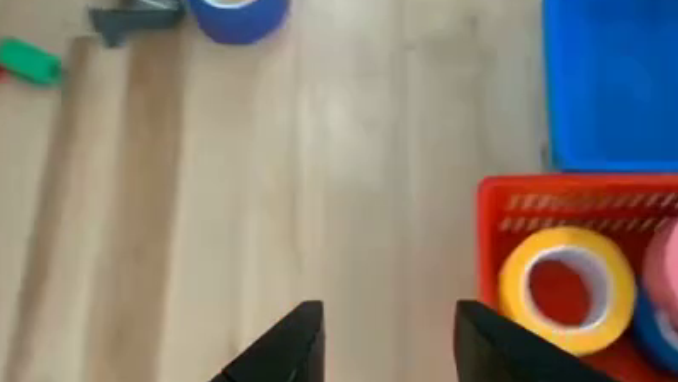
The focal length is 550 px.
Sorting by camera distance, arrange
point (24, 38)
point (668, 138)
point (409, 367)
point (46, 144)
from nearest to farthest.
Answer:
1. point (409, 367)
2. point (668, 138)
3. point (46, 144)
4. point (24, 38)

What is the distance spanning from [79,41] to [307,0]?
0.16 m

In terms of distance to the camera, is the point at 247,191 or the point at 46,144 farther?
the point at 46,144

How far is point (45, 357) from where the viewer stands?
0.30 m

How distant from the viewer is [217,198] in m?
0.32

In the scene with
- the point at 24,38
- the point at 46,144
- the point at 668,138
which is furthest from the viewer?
the point at 24,38

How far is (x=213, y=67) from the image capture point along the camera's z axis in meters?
0.35

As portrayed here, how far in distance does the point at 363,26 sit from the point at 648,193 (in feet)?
0.64

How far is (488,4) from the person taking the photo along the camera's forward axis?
351mm

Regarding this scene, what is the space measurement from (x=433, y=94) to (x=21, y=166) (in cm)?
26.0

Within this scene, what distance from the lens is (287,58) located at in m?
0.35

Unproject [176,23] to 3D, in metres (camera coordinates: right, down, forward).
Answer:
(-0.107, -0.110, 0.367)

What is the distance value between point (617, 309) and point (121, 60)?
1.071 feet

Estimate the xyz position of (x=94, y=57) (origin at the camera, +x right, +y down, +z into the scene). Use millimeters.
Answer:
(-161, -88, 368)

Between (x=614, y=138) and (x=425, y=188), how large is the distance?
0.11 m

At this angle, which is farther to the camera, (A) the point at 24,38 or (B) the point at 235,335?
(A) the point at 24,38

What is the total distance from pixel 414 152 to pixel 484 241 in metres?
0.10

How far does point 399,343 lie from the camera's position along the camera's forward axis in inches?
11.13

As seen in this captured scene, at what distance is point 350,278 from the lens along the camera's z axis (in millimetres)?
298

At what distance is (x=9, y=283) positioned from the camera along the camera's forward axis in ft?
1.04

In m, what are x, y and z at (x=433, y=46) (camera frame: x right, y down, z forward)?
(0.059, -0.088, 0.344)

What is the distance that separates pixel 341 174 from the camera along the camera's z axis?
0.32m

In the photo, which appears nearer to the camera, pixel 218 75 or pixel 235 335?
pixel 235 335
